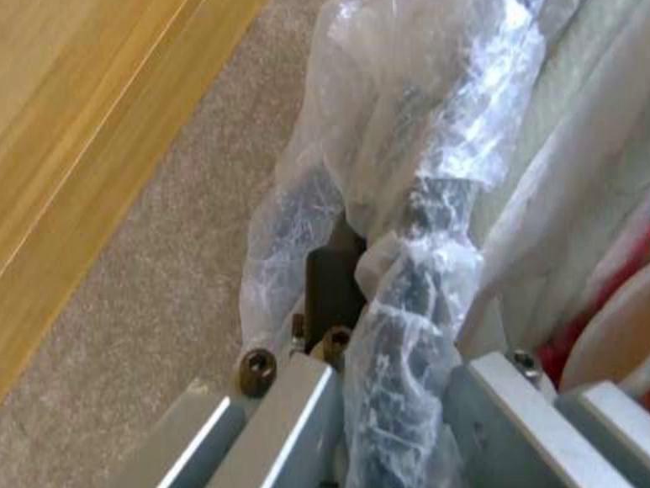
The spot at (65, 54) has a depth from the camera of 338 mm.
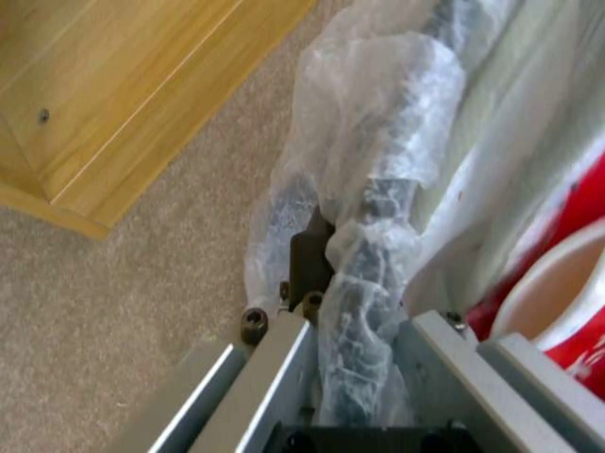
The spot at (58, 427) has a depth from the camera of 354 mm.
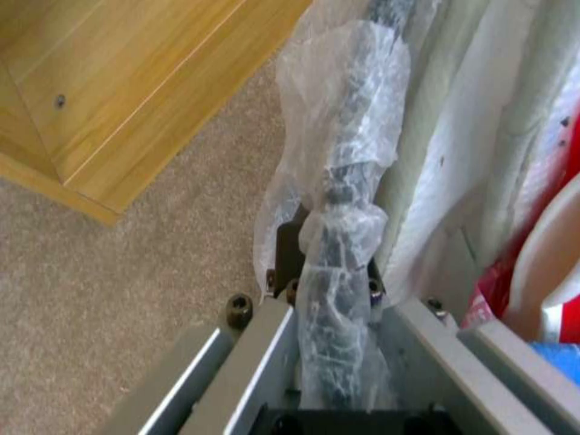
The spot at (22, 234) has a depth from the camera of 393 mm.
